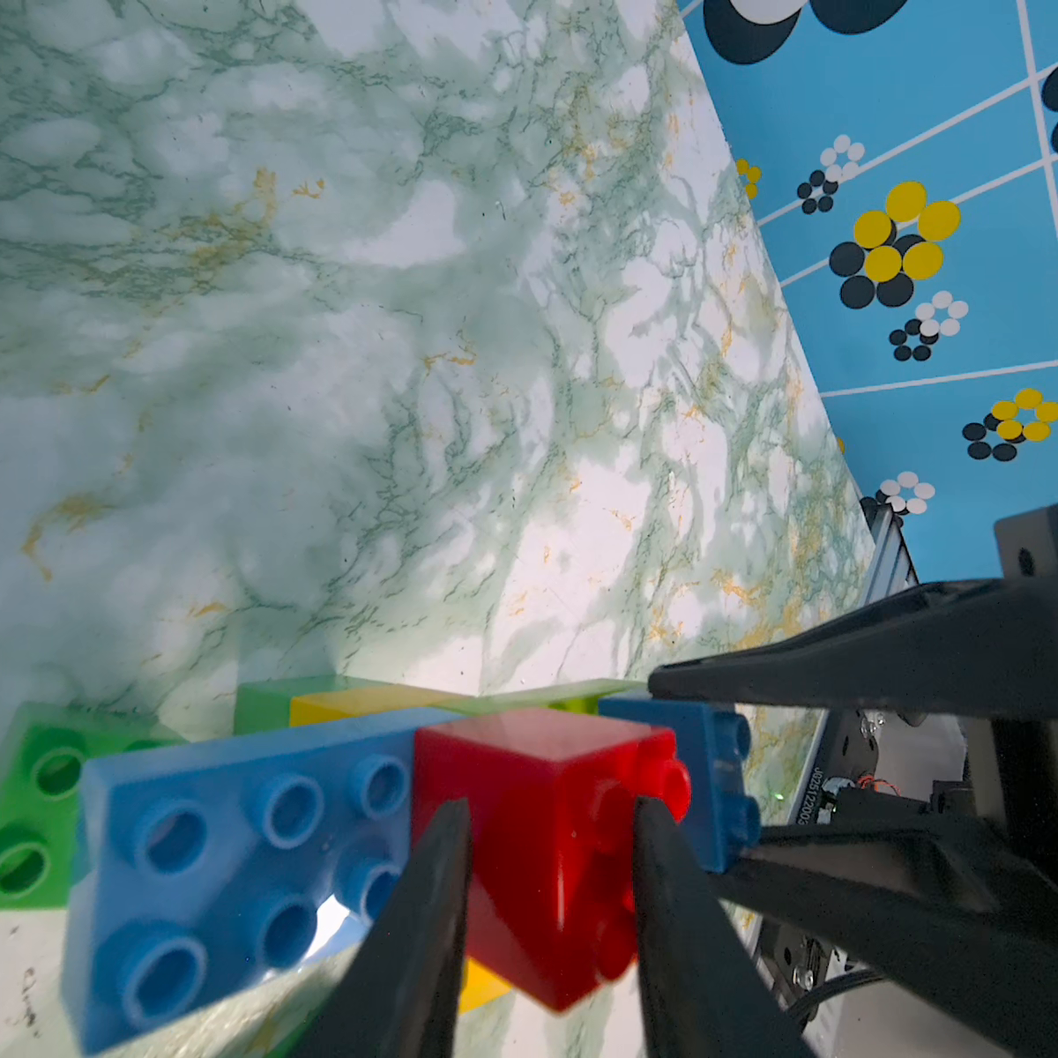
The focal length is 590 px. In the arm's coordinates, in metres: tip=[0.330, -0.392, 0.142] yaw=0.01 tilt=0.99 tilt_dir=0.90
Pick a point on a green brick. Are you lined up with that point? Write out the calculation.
Green brick: at (18, 843)
Going straight down, the gripper lands at: (536, 832)
Error right in the picture ~ -0.058 m
Error up in the picture ~ -0.006 m
Picture right, in the arm's axes = (cos(yaw), sin(yaw)) = (cos(0.01), sin(0.01)) = (1.000, 0.010)
Picture up, in the arm's axes = (-sin(yaw), cos(yaw)) = (-0.010, 1.000)
Move = error right * picture right + error up * picture up = -0.058 * (1.000, 0.010) + (-0.006) * (-0.010, 1.000) = (-0.058, -0.007) m
Goal = tip + move = (0.330, -0.392) + (-0.058, -0.007) = (0.272, -0.399) m
Length of the move = sqrt((-0.058)**2 + (-0.007)**2) = 0.058 m
Lined up (within 0.02 m)? 0.058 >= 0.02, so no
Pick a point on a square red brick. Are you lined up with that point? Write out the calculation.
Square red brick: at (553, 773)
Going straight down, the gripper lands at: (536, 832)
Error right in the picture ~ -0.006 m, ignoring height (the point only appears right of the landing spot because of the viewpoint)
Error up in the picture ~ 0.010 m
Picture right, in the arm's axes = (cos(yaw), sin(yaw)) = (cos(0.01), sin(0.01)) = (1.000, 0.010)
Picture up, in the arm's axes = (-sin(yaw), cos(yaw)) = (-0.010, 1.000)
Move = error right * picture right + error up * picture up = -0.006 * (1.000, 0.010) + 0.010 * (-0.010, 1.000) = (-0.006, 0.010) m
Goal = tip + move = (0.330, -0.392) + (-0.006, 0.010) = (0.324, -0.382) m
Length of the move = sqrt((-0.006)**2 + 0.010**2) = 0.012 m
Lined up (within 0.02 m)? 0.012 < 0.02, so yes
